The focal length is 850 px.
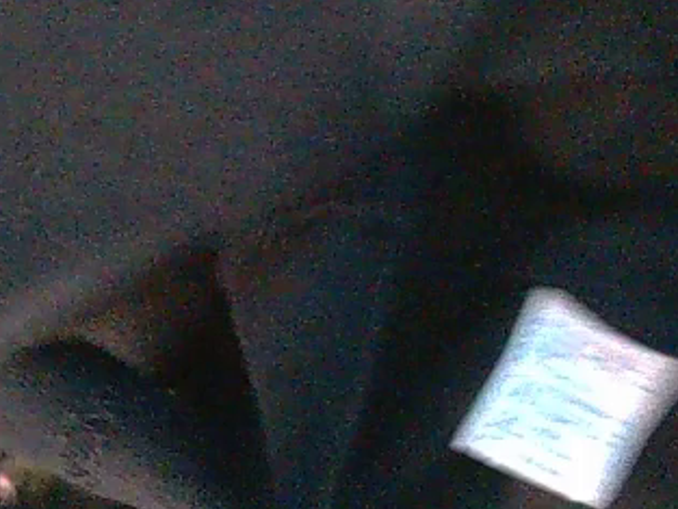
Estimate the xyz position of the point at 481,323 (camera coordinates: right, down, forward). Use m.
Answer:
(0.025, 0.012, 0.148)

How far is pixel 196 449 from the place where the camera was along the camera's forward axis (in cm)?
12.7

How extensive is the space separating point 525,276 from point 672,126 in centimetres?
3.8

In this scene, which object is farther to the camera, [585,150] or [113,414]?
[585,150]

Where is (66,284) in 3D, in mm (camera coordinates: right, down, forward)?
(-49, 5, 149)

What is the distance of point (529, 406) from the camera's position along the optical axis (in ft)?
0.47

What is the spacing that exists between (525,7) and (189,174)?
64mm

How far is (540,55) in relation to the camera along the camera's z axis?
152 mm

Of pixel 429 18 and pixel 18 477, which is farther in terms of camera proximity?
pixel 18 477

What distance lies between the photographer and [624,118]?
0.507 ft

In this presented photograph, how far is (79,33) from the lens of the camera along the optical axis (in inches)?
6.07

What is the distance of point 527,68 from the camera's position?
153mm

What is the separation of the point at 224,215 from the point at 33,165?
0.04 metres

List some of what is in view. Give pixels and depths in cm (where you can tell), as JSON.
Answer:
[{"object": "cloth", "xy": [315, 362]}, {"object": "white care label", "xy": [570, 399], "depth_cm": 14.5}]

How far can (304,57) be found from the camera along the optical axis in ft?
0.48

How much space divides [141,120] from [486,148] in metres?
0.06

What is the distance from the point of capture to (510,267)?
0.496 feet

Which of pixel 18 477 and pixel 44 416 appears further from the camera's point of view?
pixel 18 477
